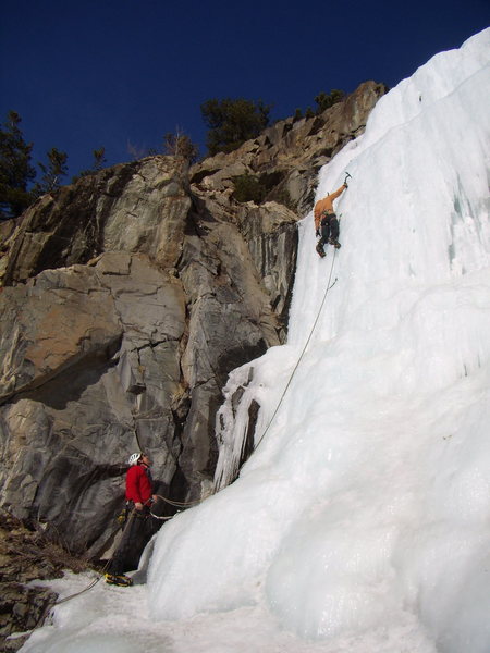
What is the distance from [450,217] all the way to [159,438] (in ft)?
18.7

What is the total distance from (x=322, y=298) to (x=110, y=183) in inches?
230

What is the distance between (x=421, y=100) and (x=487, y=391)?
26.2 ft

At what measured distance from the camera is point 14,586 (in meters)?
5.68

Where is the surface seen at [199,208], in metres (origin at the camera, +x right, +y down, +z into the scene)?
(-1.17, -3.06, 12.03)

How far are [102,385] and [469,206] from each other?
6596 millimetres

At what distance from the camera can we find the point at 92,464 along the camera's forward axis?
7227 millimetres

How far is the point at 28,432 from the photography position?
23.8 ft

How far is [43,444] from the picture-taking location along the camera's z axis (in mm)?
7211

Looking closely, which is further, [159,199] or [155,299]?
[159,199]

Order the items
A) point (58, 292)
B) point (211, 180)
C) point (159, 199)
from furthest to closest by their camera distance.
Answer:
point (211, 180) → point (159, 199) → point (58, 292)

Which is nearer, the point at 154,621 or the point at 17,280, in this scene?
the point at 154,621

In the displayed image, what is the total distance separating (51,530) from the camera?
6.80 metres

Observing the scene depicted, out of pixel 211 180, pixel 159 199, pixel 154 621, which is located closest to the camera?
pixel 154 621

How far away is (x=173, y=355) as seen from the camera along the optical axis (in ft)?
28.4

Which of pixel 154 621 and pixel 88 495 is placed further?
pixel 88 495

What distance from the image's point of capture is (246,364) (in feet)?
28.3

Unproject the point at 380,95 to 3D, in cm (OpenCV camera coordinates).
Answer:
(406, -692, 1390)

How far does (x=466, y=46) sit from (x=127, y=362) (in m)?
9.18

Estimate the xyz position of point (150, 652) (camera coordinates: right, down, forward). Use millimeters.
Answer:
(-725, 2510, 3574)

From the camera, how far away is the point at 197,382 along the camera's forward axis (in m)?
8.20

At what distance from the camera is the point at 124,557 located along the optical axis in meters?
6.03

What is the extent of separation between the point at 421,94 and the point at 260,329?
6115mm
